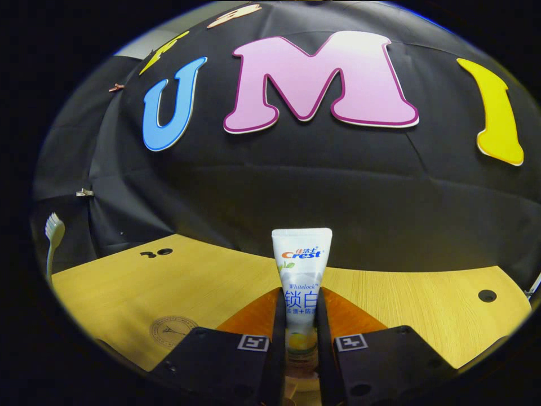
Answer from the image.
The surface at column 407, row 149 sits 8.7 in from the camera.
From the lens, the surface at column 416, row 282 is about 9.4 in away.
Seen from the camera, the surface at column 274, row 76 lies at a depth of 10.6 in.
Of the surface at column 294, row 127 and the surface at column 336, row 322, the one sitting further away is the surface at column 294, row 127.
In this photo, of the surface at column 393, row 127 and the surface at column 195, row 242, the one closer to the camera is the surface at column 393, row 127.
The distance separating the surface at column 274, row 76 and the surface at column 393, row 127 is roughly 9.6 in.
